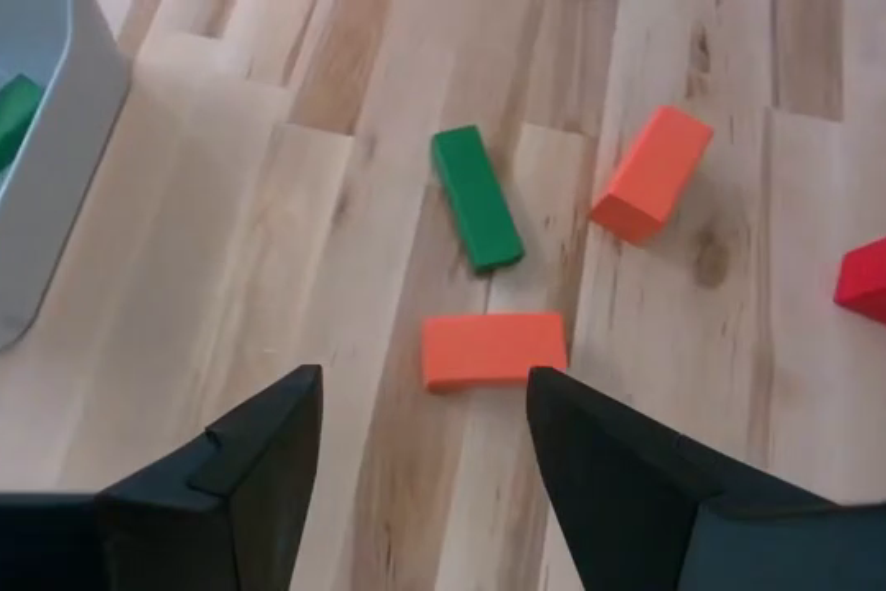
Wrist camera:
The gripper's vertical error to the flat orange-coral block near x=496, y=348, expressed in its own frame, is 1.7 inches down.
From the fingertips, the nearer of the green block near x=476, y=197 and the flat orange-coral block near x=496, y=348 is the flat orange-coral block.
